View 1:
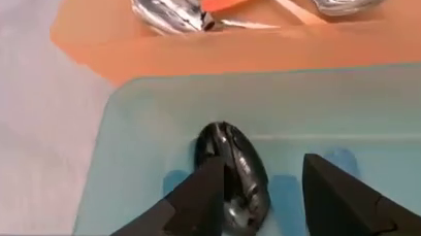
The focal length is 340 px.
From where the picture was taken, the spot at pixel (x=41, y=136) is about 28 cm away.
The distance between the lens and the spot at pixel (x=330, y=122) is 21 cm.
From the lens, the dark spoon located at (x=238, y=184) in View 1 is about 19 cm away.
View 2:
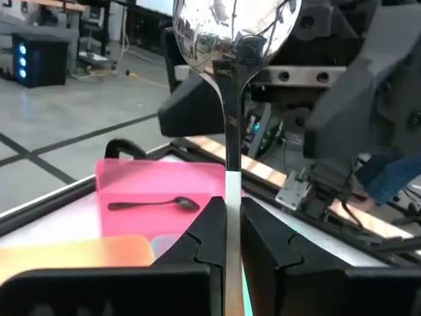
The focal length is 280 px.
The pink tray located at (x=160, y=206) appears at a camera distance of 52 cm.
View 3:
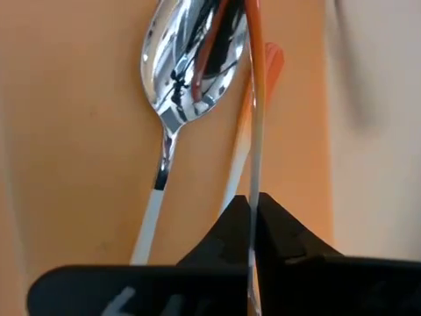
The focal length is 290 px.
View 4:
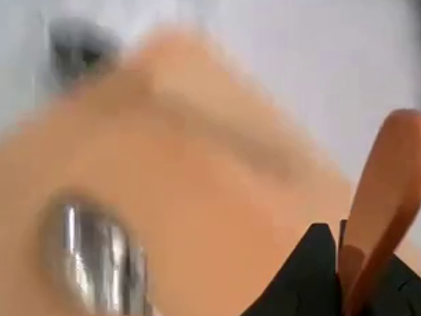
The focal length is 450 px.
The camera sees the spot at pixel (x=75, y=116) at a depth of 27 cm.
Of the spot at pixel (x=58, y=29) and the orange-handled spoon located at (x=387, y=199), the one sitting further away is the spot at pixel (x=58, y=29).
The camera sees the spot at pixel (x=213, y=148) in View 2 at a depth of 81 cm.
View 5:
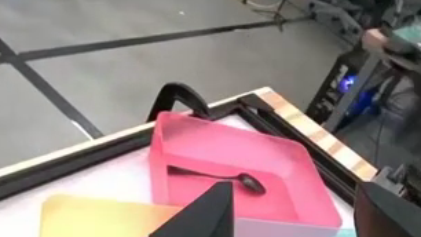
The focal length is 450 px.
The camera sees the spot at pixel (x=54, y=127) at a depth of 189 cm.
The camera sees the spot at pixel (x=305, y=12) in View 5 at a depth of 480 cm.
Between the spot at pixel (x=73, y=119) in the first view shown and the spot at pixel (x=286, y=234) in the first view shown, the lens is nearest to the spot at pixel (x=286, y=234) in the first view shown.
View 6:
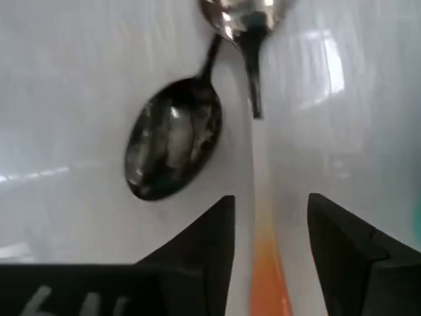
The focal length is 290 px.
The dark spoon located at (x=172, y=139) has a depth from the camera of 12 cm.
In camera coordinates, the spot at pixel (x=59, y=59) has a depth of 14 cm.
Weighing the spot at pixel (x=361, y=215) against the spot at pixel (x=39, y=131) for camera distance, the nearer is the spot at pixel (x=361, y=215).
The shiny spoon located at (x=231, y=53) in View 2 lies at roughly 10 cm from the camera.
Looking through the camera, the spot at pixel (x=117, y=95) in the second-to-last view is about 224 cm away.
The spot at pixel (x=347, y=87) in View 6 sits 12 cm from the camera.
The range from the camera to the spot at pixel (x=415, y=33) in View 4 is 42 cm.
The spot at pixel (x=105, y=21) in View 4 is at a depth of 30 cm.
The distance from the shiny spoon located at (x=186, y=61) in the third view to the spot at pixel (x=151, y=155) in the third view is 4 cm.
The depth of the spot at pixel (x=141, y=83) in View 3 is 12 cm.
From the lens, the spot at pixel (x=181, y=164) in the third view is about 13 cm away.
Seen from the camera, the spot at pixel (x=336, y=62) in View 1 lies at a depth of 20 cm.
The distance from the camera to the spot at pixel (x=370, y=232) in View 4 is 7 cm.
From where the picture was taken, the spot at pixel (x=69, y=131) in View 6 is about 14 cm away.
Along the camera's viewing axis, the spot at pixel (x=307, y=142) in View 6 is 12 cm out.
